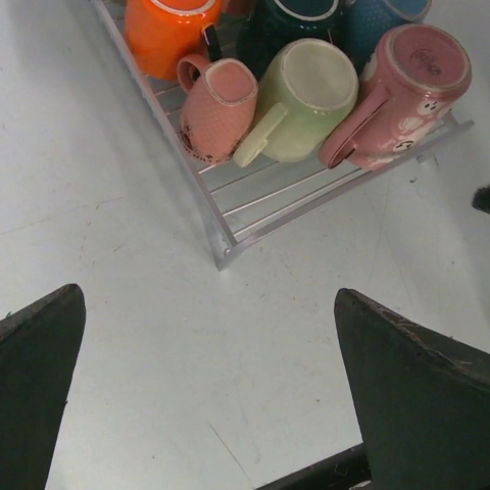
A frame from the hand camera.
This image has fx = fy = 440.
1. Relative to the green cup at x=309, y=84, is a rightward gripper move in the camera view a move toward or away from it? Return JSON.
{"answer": "toward"}
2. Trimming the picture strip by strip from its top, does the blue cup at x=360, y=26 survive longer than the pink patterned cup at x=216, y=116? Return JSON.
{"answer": "no"}
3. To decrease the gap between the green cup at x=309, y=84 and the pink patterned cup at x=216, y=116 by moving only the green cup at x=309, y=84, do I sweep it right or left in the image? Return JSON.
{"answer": "left"}
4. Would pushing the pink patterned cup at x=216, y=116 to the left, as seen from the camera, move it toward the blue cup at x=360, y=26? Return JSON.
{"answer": "no"}
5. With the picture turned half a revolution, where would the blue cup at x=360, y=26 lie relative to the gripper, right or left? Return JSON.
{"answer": "left"}
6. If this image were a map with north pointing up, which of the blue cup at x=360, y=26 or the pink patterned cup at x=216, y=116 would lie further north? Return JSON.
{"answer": "the blue cup"}
